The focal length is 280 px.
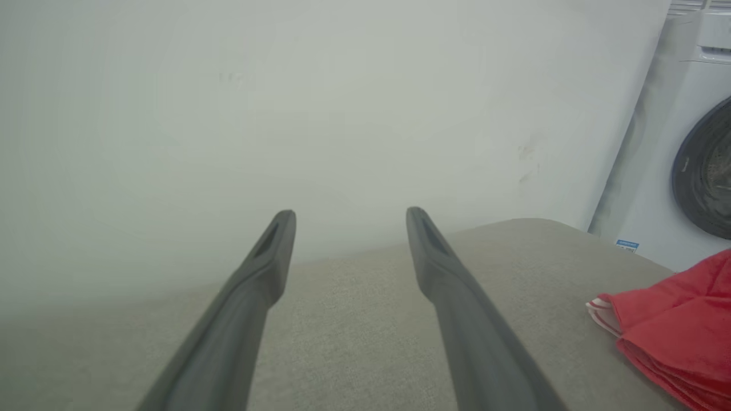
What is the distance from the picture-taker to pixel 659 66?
0.872 meters

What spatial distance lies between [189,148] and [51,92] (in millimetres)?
171

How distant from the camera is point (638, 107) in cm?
93.7

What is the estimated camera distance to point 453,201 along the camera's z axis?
70.1cm

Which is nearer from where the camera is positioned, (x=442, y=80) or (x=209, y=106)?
(x=209, y=106)

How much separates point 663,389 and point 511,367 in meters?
0.332

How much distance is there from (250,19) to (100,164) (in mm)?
297

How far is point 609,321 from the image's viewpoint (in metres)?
0.307

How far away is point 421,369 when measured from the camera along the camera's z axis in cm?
24.7

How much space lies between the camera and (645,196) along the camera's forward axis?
3.137 feet

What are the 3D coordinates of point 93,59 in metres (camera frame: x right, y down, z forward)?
(-0.347, -0.176, 0.344)

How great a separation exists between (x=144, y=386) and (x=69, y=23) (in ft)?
1.395

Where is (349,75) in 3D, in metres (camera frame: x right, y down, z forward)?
(-0.026, -0.211, 0.489)

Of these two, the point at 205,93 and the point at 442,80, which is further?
the point at 442,80

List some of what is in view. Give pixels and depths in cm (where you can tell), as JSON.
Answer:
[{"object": "garment", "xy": [674, 325], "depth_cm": 25.2}, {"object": "white washing machine", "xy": [697, 160]}]

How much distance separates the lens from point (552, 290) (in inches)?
14.00

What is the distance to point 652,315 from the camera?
27.4 centimetres

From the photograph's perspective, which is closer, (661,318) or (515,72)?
(661,318)
